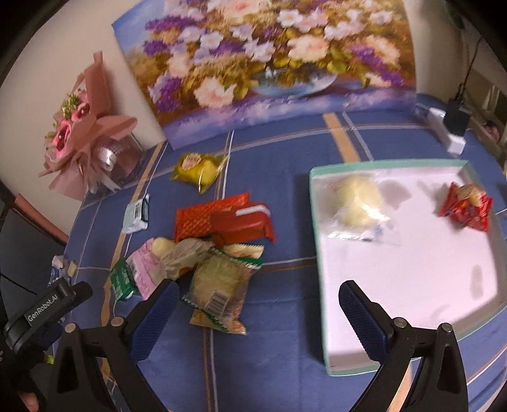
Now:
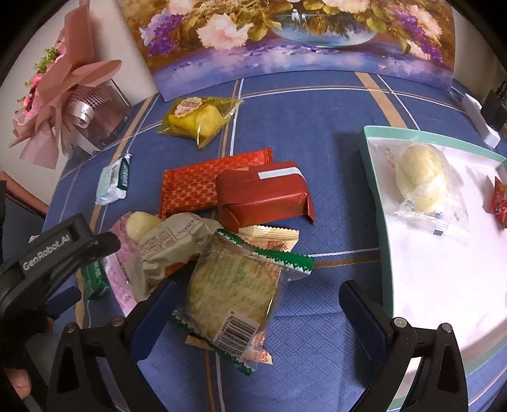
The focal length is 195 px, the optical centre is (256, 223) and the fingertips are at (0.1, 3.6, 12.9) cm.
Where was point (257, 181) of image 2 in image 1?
[234, 217]
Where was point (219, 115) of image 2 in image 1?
[214, 167]
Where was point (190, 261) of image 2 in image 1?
[195, 266]
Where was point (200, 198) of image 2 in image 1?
[202, 229]
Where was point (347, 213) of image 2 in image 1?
[299, 233]
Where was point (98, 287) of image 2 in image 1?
[126, 291]
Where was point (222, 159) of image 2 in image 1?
[216, 201]
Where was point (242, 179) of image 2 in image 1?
[225, 216]
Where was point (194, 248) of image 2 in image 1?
[197, 258]
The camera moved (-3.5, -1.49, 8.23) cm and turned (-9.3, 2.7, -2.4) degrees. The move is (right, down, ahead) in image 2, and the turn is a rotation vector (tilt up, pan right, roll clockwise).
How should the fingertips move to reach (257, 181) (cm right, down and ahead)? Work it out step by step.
In image 1: (234, 217)
Lens distortion: small
Without the rotation = (234, 217) rotated by (9.3, -2.7, 2.4) degrees = (225, 184)
Parallax in x = 225 − 257 = -32 px
Pixels from centre = 225 − 256 = -31 px
Depth = (focal length × move right − pixels from centre × move ahead) / parallax = (195 × (-3.5) − (-31) × 8.23) / (-32) = (-682.5 − (-255.13)) / (-32) = -427.37 / (-32) = 13.4 cm
Right of the camera = (x − centre x) × depth / focal length = (257 − 256) × 13.4 / 195 = 0.1 cm
Down from the camera = (y − centre y) × depth / focal length = (181 − 223) × 13.4 / 195 = -2.9 cm
Offset = (right, down, depth) − fingertips = (0.1, -2.9, 13.4) − (0.1, 3.6, 12.9) = (0.0, -6.5, 0.5) cm
Is that point where the fingertips would close? no
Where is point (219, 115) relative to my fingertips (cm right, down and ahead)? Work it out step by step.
In image 1: (214, 167)
Lens distortion: too large to triangulate
Estimated depth ≈ 19.2 cm
Right of the camera ≈ -4.1 cm
Down from the camera ≈ -12.1 cm
Offset = (right, down, depth) − fingertips = (-4.1, -12.1, 19.2) − (0.1, 3.6, 12.9) = (-4.2, -15.7, 6.3) cm
Is that point where the fingertips would close? no
